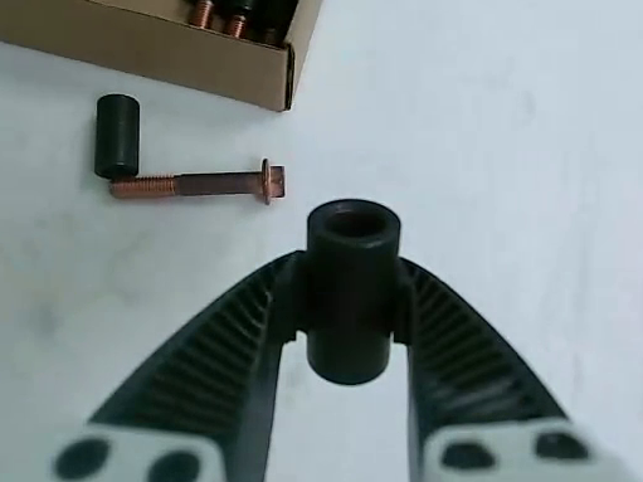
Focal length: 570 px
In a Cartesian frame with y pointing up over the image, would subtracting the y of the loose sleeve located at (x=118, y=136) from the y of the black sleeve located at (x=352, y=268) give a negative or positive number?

negative

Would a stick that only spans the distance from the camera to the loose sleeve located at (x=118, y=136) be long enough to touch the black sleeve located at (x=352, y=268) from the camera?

yes

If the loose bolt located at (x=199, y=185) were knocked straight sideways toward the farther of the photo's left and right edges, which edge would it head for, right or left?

right

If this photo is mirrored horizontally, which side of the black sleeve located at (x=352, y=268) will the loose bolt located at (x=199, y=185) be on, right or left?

right

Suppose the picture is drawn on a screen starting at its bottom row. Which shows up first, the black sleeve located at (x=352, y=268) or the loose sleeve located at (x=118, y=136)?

the black sleeve

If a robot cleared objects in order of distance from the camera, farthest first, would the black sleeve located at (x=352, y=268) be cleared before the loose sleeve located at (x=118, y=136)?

no

